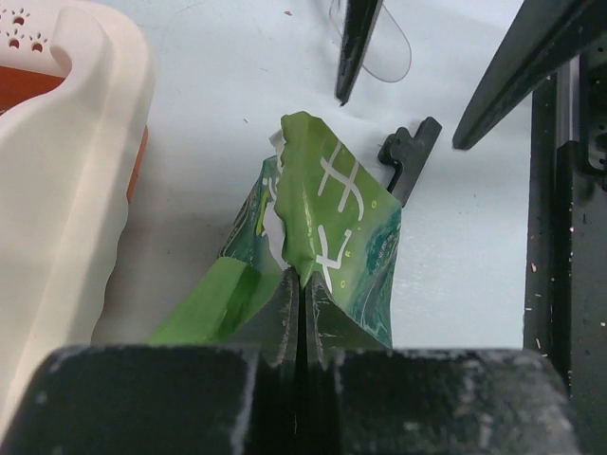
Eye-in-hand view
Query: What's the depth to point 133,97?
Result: ~24.2 cm.
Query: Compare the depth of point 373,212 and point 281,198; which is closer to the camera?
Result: Point 281,198.
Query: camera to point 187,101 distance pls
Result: ~36.8 cm.
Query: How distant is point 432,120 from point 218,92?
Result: ~21.8 cm.
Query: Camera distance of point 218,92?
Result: ~37.3 cm.
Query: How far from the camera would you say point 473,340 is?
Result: ~32.7 cm.
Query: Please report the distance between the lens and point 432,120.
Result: ~37.0 cm.
